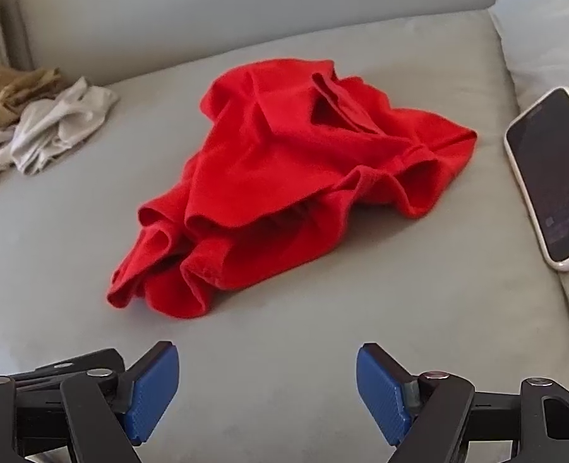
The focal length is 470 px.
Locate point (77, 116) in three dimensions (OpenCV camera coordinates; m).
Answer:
(-0.309, -0.174, 0.644)

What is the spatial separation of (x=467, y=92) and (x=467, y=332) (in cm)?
28.2

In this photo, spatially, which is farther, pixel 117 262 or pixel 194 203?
pixel 117 262

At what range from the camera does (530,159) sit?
35.3 centimetres

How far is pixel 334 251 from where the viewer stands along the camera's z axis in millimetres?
350

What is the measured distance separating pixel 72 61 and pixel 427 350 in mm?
835

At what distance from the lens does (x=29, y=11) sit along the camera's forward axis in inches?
31.08

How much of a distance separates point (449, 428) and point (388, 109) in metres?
0.395

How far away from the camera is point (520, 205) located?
1.126ft

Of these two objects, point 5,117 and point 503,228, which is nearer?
point 503,228

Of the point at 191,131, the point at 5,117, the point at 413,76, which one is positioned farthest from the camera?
the point at 5,117

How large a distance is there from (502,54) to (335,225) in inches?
13.40

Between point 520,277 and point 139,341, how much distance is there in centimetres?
28.2

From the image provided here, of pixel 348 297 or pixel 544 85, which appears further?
pixel 544 85

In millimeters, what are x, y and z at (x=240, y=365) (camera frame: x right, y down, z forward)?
(-29, 88, 301)

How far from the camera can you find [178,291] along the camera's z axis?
33.9cm

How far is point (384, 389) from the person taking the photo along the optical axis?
0.105m

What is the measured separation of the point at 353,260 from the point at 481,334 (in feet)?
0.356

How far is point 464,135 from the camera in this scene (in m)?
0.393

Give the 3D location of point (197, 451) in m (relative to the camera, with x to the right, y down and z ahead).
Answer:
(-0.053, 0.136, 0.265)

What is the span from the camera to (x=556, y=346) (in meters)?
0.257

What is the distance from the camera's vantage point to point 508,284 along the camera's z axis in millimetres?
295

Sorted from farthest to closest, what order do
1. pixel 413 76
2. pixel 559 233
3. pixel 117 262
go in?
pixel 413 76 → pixel 117 262 → pixel 559 233
